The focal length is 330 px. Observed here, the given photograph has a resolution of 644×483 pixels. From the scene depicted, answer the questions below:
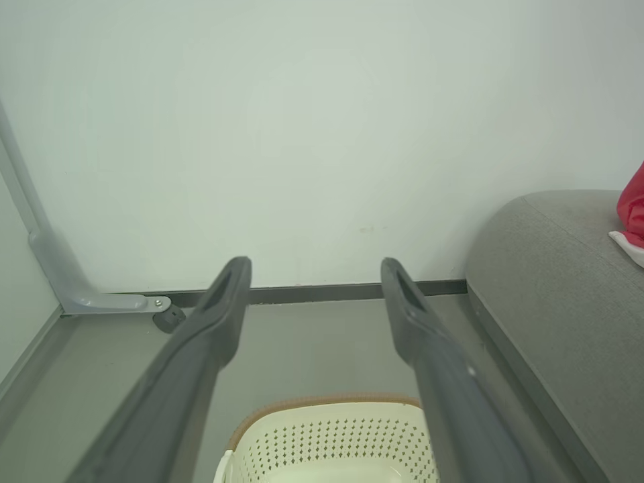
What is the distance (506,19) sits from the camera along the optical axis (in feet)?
1.764

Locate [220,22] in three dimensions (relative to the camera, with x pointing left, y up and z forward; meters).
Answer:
(0.149, 0.323, 0.484)

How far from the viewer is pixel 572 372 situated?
49.1 cm

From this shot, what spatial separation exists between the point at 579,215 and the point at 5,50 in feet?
3.113

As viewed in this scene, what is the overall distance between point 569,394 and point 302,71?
66.5 centimetres

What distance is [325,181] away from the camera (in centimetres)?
65.3

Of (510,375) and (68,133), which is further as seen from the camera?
(510,375)

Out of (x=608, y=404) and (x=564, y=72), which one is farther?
(x=564, y=72)

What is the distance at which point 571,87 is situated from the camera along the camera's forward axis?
2.023 ft

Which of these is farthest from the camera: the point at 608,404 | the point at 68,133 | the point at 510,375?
the point at 510,375

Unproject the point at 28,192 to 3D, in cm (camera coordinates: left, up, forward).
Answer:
(52.8, 8.9, 56.2)

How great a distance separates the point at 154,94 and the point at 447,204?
1.978 ft

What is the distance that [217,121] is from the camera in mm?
562

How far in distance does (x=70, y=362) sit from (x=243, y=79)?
25.07 inches

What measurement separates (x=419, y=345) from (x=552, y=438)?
0.664m

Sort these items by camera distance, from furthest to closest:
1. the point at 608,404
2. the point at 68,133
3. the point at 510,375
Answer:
1. the point at 510,375
2. the point at 68,133
3. the point at 608,404

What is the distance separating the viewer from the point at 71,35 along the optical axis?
0.459 meters

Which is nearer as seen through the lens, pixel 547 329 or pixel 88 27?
pixel 88 27

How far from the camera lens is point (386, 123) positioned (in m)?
0.607

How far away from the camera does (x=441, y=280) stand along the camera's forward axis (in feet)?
2.812

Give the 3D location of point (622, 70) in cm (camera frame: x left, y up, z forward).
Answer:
(-56.5, 32.2, 60.9)

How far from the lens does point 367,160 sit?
0.642 metres

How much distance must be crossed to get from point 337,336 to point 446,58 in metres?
0.581
